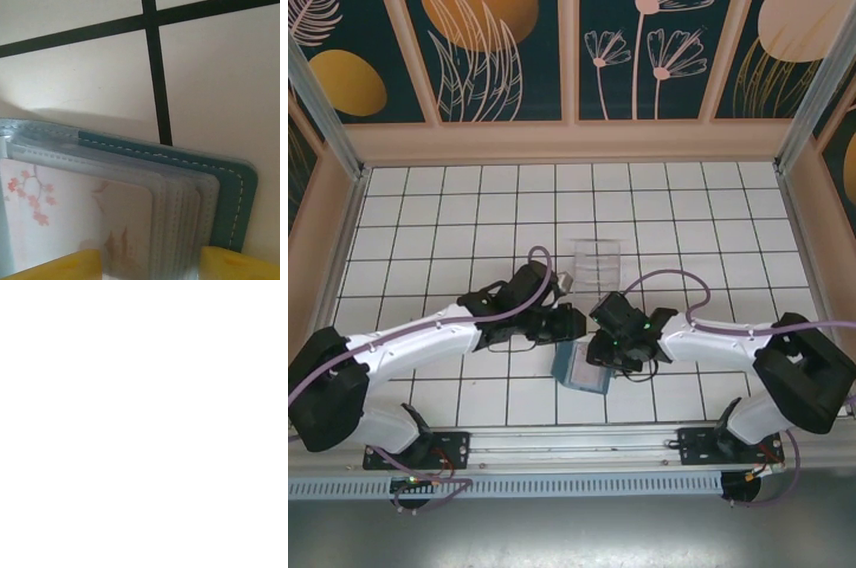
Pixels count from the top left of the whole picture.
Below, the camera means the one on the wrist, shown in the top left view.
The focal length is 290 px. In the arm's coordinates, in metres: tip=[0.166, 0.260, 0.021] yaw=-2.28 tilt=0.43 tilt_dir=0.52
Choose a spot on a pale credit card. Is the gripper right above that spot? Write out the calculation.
Pale credit card: pixel (78, 212)
Where the gripper would land: (150, 263)
Offset right in the image ≈ -0.022 m
Offset up in the image ≈ 0.017 m
Image right, in the arm's axes = (cos(yaw), sin(yaw)) = (cos(-2.28), sin(-2.28)) = (-0.651, -0.759)
Image up, in the arm's axes = (-sin(yaw), cos(yaw)) = (0.759, -0.651)
Move = offset right · image right + offset up · image up = -0.022 · (-0.651, -0.759) + 0.017 · (0.759, -0.651) = (0.027, 0.006) m
Target = tip + move = (0.166, 0.260) + (0.027, 0.006) = (0.193, 0.266) m
Distance to move = √(0.027² + 0.006²) = 0.028 m
Lined up (within 0.02 m)? 0.028 ≥ 0.02, so no
